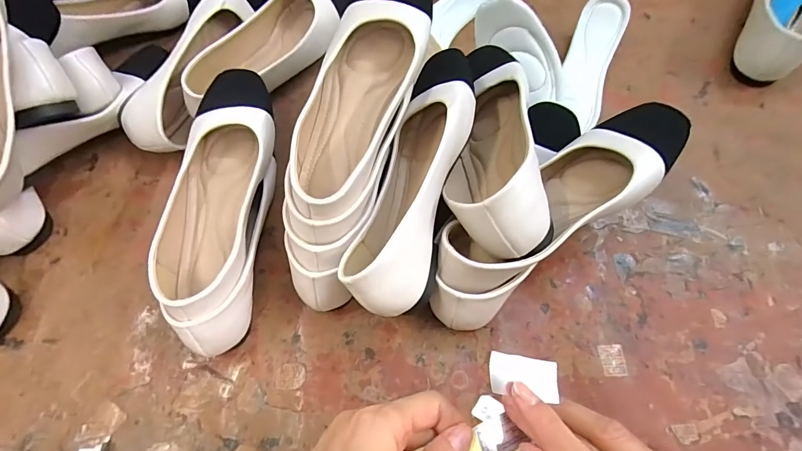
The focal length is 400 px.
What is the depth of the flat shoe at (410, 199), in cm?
34.3
